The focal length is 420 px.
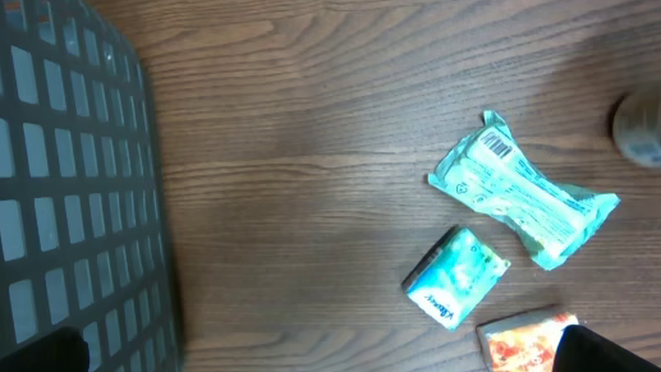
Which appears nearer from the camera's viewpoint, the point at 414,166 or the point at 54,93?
the point at 54,93

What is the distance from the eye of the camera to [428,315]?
37.3cm

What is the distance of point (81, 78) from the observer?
0.793 ft

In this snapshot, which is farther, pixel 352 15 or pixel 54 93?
pixel 352 15

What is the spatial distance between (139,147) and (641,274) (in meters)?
0.431

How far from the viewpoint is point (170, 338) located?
1.116 ft

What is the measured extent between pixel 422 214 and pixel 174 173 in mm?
231

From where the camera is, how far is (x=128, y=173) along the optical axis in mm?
295

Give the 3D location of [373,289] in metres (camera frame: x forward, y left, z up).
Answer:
(0.376, -0.039, -0.094)

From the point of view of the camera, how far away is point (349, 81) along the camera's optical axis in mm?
372

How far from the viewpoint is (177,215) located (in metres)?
0.385

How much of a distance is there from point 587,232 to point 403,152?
0.512 feet

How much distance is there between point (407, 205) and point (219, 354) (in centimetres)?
22.7

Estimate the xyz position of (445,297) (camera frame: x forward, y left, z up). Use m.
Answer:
(0.344, -0.094, -0.092)

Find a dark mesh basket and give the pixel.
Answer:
[26,165]

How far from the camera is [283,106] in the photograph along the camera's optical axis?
37.6 centimetres

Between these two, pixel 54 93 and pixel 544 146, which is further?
pixel 544 146

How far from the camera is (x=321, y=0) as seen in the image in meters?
0.371
